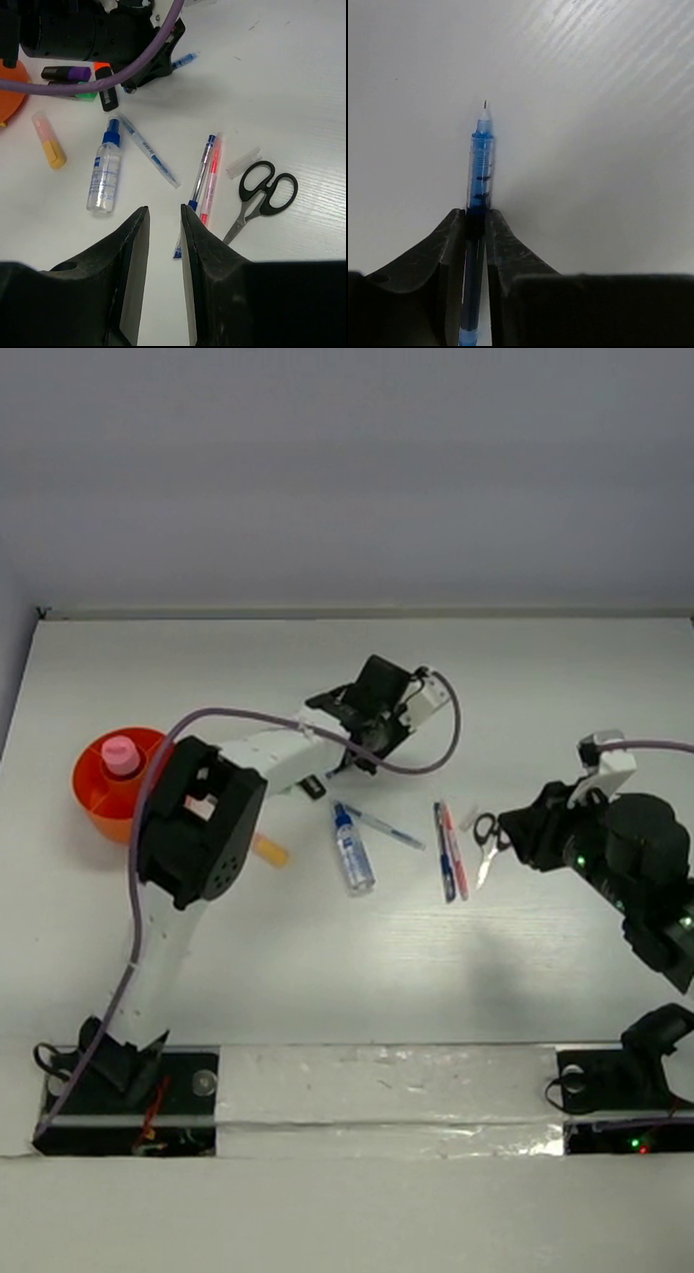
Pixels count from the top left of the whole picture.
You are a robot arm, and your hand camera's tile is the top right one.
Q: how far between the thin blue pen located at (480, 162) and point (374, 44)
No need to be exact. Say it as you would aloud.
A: three inches
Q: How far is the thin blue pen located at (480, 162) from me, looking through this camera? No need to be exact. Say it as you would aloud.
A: five inches
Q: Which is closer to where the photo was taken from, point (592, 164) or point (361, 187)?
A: point (592, 164)
